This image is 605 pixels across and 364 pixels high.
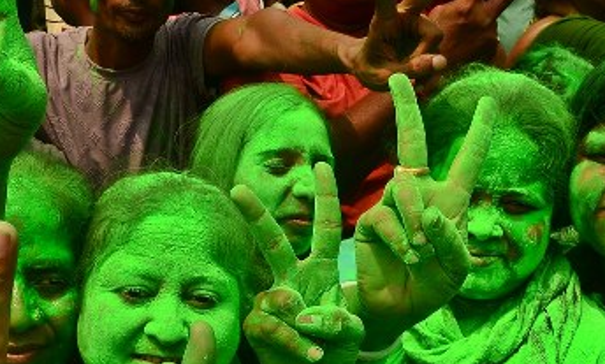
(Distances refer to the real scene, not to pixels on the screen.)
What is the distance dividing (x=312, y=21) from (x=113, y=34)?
57cm

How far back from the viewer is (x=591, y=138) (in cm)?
227

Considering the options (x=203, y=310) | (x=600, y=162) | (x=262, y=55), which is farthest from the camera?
(x=262, y=55)

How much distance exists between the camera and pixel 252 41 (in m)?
2.95

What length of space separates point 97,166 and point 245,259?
40.9 inches

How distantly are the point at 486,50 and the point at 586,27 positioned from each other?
392 mm

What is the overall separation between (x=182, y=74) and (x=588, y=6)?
1478mm

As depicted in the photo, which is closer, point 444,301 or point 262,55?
point 444,301

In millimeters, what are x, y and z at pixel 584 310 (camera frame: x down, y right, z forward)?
(256, 560, 2167)

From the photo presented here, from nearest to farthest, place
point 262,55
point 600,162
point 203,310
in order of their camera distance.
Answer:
point 203,310 → point 600,162 → point 262,55

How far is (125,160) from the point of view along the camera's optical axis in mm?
2969

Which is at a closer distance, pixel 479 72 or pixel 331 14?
pixel 479 72

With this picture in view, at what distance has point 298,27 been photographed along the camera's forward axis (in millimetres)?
2829

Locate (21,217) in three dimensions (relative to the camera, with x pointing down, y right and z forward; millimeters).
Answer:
(66, -529, 2006)

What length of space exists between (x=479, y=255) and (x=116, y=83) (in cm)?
137

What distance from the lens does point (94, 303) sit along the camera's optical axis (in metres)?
1.89

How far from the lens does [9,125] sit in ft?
4.31

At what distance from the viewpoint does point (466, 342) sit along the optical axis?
2.13 m

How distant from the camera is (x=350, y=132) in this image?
2787 millimetres

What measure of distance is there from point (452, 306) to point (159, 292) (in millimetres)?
659

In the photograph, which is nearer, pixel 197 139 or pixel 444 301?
pixel 444 301

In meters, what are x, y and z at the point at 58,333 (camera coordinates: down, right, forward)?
(0.28, -0.45, 1.97)

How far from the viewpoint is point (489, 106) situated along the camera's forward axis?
1972 mm
